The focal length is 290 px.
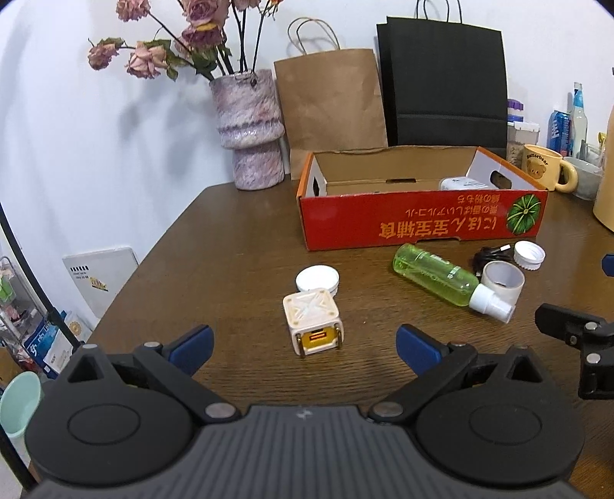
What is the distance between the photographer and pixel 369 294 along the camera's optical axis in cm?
27.4

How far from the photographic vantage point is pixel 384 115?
0.550 meters

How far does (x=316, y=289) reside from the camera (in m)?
0.240

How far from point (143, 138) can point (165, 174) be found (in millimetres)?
121

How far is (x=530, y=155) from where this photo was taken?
42.9 centimetres

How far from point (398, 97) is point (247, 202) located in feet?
1.151

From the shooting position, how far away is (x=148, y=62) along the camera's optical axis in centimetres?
33.7

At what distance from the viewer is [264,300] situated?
29.0 cm

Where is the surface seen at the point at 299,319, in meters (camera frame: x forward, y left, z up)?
(0.212, 0.004, -0.048)

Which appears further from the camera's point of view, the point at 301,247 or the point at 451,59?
the point at 451,59

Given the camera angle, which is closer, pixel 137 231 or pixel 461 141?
pixel 461 141

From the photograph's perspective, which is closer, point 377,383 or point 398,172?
point 377,383

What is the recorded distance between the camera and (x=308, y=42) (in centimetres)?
49.5

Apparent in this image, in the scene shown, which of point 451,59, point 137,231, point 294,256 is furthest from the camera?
point 137,231

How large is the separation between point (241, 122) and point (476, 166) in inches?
17.81

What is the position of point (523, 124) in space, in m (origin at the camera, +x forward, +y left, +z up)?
(0.438, -0.474, 0.286)

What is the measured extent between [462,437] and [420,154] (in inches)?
20.72

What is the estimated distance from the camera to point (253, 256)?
14.31 inches

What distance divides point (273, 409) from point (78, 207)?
1.041 metres

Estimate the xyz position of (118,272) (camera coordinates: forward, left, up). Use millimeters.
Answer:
(864, 665, -59)

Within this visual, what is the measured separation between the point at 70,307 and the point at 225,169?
1.104 metres

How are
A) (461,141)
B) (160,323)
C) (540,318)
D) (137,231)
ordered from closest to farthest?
(540,318) → (160,323) → (461,141) → (137,231)

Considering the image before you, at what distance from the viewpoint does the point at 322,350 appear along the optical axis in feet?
0.737
